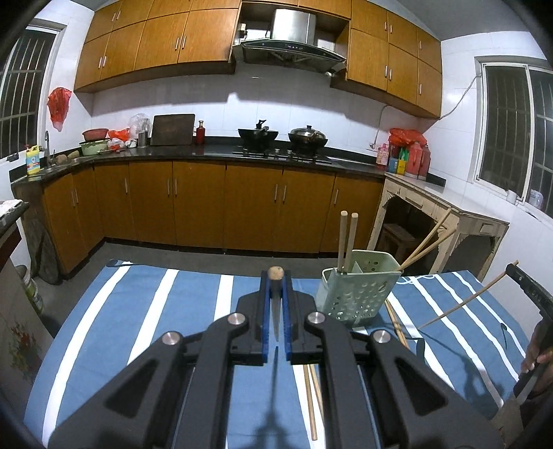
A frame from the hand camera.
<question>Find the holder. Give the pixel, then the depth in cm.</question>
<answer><356, 290>, 31 cm</answer>
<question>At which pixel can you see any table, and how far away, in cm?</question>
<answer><138, 311>, 32 cm</answer>
